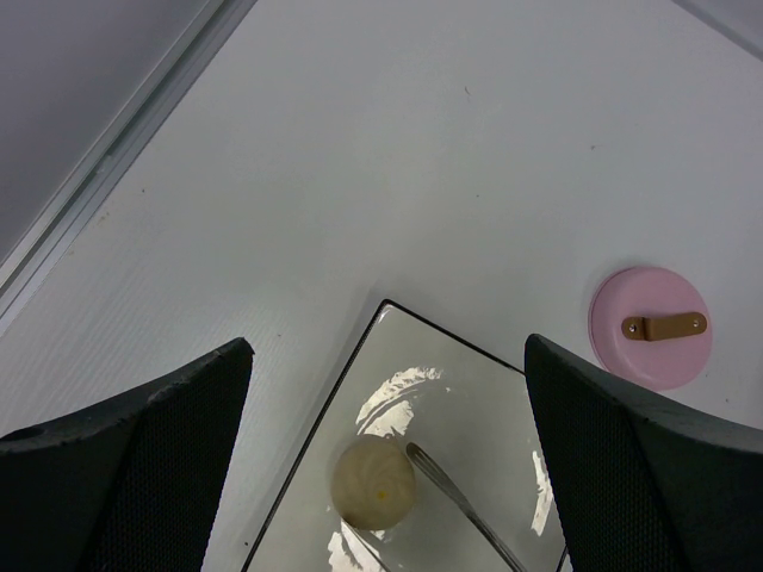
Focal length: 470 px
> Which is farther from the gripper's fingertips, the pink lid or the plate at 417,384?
pink lid
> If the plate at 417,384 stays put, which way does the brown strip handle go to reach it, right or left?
left
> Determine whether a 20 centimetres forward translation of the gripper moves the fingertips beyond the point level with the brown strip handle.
Yes.
